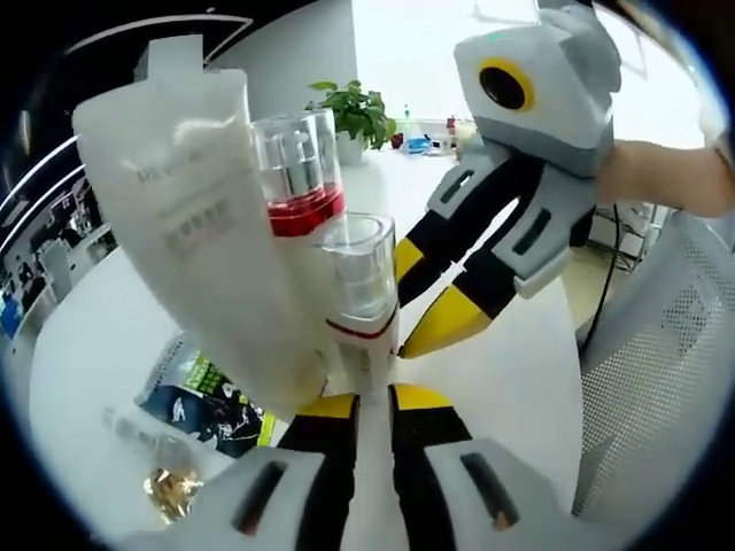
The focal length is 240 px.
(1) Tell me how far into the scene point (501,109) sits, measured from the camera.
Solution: Somewhere near 8.0 centimeters.
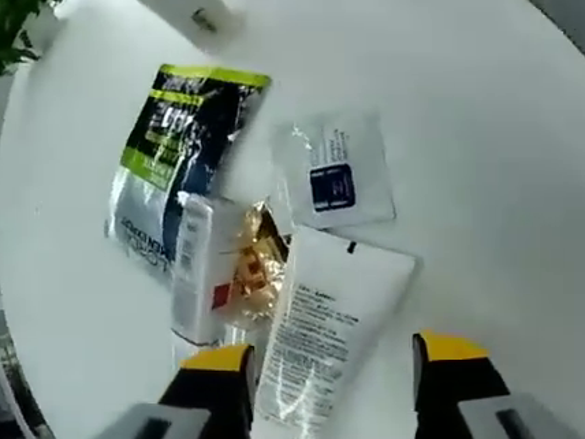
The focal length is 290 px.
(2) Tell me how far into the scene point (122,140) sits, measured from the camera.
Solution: Somewhere near 22.8 centimeters.
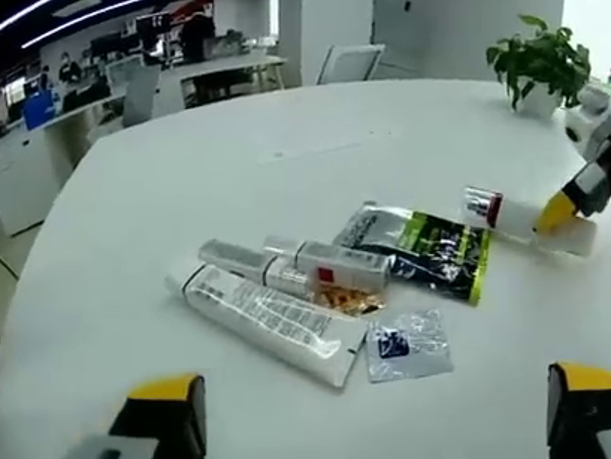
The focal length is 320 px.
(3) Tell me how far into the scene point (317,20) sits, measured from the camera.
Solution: Somewhere near 234.3 centimeters.
